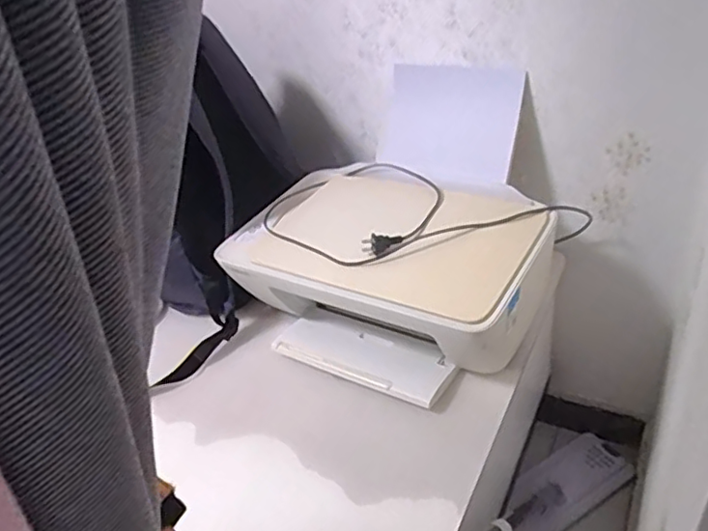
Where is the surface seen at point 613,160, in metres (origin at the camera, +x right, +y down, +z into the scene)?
(0.360, -0.145, 0.834)

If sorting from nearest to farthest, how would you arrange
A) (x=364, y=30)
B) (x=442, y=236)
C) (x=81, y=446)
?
(x=81, y=446) → (x=442, y=236) → (x=364, y=30)

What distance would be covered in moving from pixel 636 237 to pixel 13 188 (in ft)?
3.008

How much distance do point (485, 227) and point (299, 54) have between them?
45.6cm

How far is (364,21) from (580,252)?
494 mm

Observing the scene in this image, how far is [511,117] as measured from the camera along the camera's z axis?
2.876ft

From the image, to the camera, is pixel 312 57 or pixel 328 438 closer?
pixel 328 438

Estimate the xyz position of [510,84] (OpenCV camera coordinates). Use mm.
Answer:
(222, -257, 855)

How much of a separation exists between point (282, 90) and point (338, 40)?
15.1 cm

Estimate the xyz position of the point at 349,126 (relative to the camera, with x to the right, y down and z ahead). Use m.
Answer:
(-0.008, -0.237, 1.029)

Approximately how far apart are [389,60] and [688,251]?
512 mm

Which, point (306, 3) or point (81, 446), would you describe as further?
point (306, 3)

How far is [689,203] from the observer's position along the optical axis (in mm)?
808

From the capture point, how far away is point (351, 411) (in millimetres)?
759

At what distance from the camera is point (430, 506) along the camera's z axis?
0.645 metres

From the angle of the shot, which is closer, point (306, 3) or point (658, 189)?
point (658, 189)

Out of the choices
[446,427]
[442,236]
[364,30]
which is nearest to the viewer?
[446,427]

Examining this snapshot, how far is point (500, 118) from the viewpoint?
88.3 centimetres

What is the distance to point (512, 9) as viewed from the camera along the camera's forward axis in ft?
2.645

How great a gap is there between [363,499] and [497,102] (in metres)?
0.574

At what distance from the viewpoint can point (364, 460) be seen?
703mm

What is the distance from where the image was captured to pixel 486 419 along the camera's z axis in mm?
714

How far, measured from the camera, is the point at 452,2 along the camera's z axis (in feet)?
2.738
